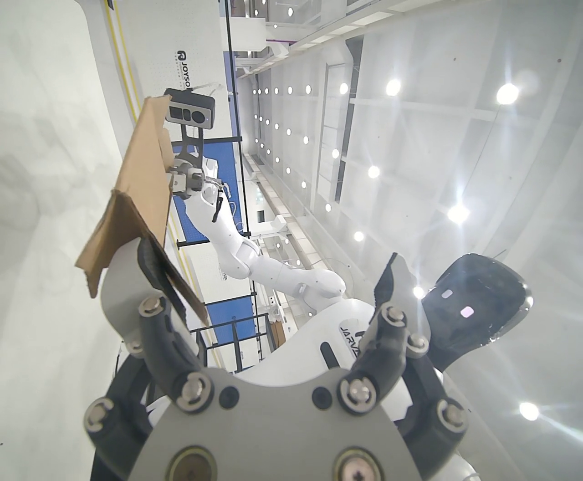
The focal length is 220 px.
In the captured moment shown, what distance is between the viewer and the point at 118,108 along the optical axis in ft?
6.74

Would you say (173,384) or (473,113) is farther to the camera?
(473,113)

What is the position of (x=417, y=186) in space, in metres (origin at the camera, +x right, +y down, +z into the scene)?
(2.474, -1.040, 3.803)

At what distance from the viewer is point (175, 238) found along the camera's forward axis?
3.31 m

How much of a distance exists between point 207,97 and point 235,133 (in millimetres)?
2810

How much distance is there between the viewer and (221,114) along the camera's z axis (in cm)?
257.5

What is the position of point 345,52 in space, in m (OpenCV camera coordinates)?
(1.423, -4.079, 4.419)

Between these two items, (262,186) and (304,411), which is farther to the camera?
(262,186)

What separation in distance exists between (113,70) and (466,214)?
489.2 cm

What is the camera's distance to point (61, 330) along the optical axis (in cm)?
26.9

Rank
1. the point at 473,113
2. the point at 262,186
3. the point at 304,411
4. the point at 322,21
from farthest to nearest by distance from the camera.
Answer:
the point at 262,186, the point at 322,21, the point at 473,113, the point at 304,411

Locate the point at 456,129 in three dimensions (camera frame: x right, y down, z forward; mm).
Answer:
(2637, -1705, 3067)

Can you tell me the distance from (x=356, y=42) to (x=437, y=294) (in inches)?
228.22

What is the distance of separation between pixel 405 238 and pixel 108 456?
16.046 ft

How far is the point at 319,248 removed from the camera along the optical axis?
258.52 inches

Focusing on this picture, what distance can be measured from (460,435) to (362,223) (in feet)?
17.58

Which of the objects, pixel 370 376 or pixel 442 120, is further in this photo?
pixel 442 120

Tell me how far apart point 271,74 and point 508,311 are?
8672 mm

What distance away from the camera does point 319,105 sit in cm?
537.5

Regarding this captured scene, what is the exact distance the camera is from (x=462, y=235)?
11.007 feet

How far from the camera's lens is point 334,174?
5594 mm

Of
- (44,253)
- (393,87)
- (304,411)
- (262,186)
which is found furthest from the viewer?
(262,186)

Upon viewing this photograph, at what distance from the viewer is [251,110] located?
7.15 m
